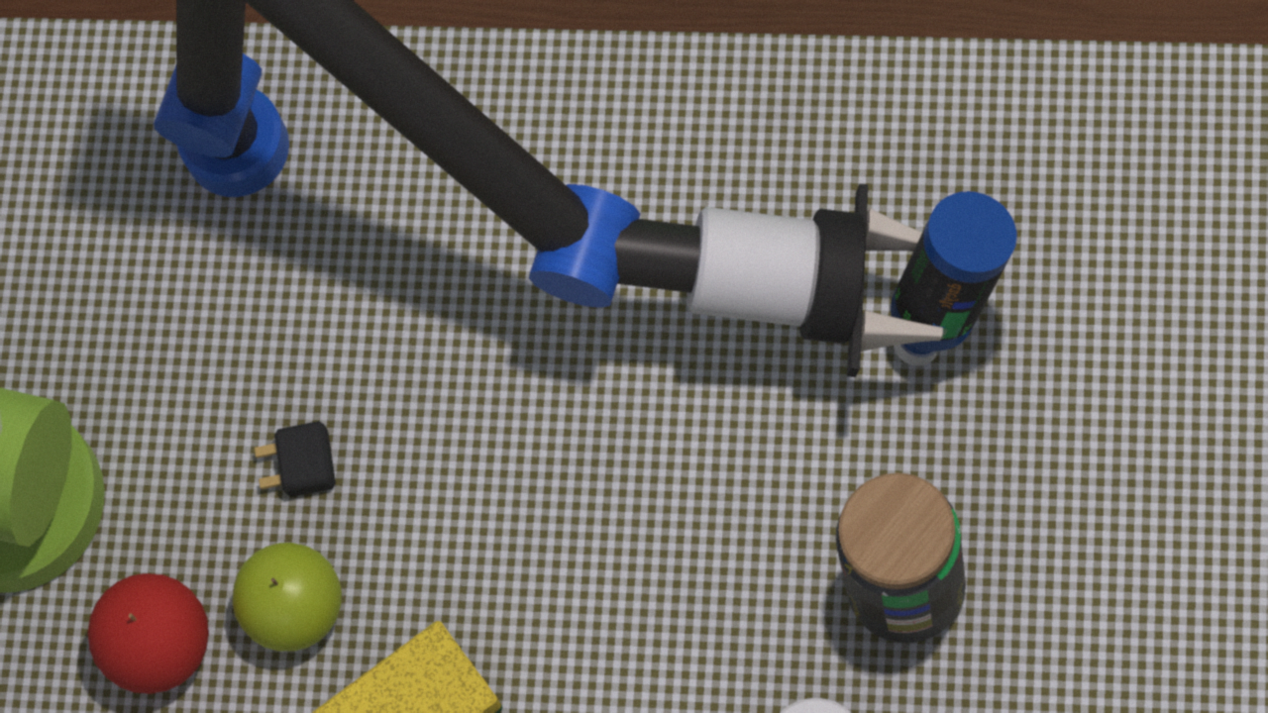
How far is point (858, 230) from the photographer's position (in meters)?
2.182

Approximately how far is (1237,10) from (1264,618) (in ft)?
3.241

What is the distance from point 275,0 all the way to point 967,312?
1.571 ft

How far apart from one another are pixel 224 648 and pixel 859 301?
1.572 feet

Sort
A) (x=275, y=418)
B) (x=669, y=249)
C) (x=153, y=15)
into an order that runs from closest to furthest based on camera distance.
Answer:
1. (x=669, y=249)
2. (x=275, y=418)
3. (x=153, y=15)

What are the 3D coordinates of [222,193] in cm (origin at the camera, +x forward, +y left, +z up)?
(238.3, 28.0, 11.1)

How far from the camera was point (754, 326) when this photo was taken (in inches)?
91.23

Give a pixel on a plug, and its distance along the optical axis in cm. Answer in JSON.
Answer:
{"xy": [300, 459], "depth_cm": 230.0}

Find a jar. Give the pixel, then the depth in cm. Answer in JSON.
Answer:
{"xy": [901, 558], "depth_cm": 210.9}

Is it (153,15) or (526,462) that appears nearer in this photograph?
(526,462)

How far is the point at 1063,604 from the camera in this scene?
223.3cm

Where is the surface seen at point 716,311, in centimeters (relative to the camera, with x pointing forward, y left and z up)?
(219.0, -5.2, 2.8)

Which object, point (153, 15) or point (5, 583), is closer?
point (5, 583)

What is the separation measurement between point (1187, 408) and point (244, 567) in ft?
2.023

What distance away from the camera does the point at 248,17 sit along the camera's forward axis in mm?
3185

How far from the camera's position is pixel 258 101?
2.374 metres

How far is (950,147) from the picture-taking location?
2342mm

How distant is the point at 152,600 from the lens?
2.232m

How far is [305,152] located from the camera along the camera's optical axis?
239.6 centimetres
